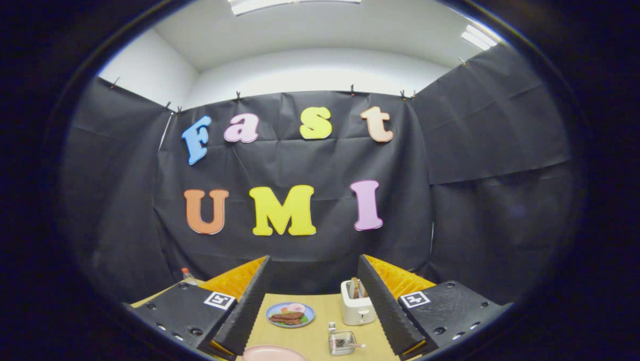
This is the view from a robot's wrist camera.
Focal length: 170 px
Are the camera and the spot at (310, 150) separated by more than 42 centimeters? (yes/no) yes
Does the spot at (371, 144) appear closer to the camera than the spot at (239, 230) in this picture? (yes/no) no
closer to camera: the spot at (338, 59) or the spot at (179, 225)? the spot at (179, 225)
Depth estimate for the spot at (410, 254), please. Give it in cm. 83.9 centimeters
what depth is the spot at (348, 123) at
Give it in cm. 101.2 centimeters
